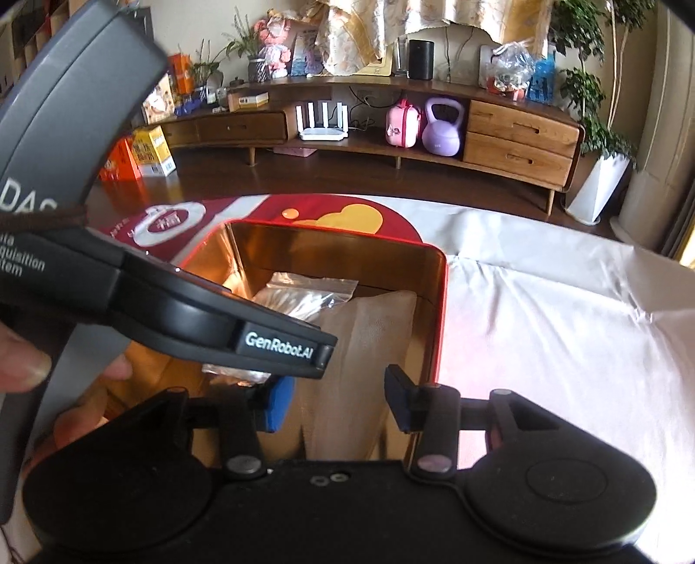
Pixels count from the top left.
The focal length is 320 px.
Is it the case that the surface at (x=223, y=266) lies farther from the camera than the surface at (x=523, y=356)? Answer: yes
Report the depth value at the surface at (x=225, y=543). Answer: 0.035 m
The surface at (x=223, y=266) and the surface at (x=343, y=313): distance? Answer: 0.120 m
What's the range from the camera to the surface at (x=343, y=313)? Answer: 0.214 m
